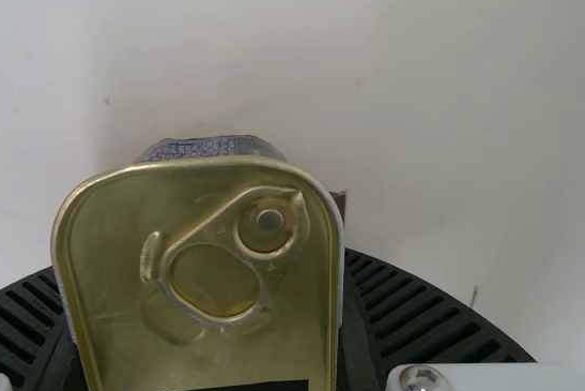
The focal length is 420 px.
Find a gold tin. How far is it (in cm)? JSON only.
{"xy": [230, 349], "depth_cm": 8.6}
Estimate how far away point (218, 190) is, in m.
0.076
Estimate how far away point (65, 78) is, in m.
0.120
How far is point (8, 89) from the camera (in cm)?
11.9
